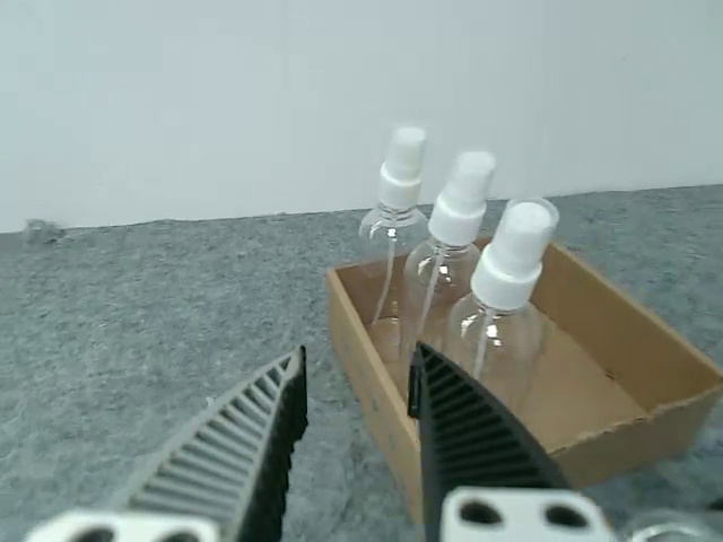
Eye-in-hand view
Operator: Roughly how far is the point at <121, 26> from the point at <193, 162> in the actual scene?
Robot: approx 138 mm
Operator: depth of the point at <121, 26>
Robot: Maybe 451 mm.
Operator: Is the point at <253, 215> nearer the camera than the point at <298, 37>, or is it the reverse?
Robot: That would be the point at <298, 37>.
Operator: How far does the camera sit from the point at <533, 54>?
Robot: I'd say 511 mm.
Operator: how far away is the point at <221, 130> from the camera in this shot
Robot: Roughly 521 mm from the viewpoint.
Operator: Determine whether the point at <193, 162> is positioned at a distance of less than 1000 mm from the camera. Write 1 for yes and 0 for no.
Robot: 1
